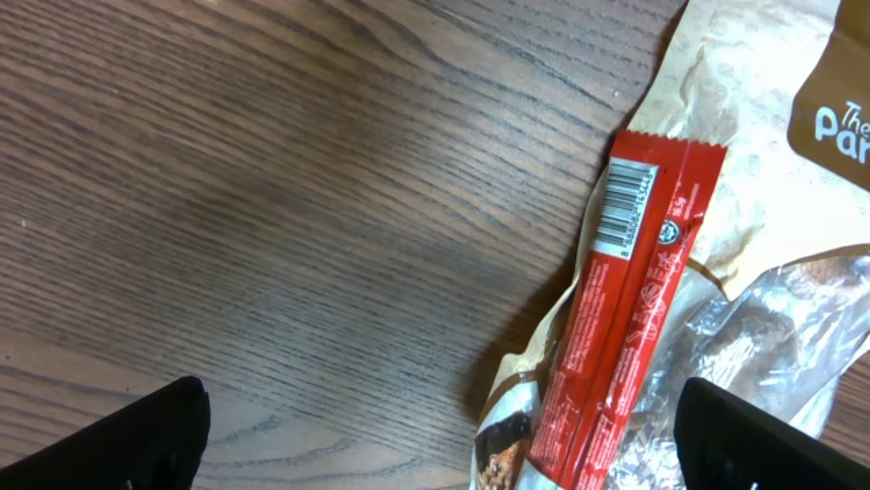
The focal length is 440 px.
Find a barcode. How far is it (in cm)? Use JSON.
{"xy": [630, 174], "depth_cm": 14.8}
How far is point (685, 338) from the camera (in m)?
0.154
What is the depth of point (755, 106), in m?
0.138
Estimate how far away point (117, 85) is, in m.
0.144
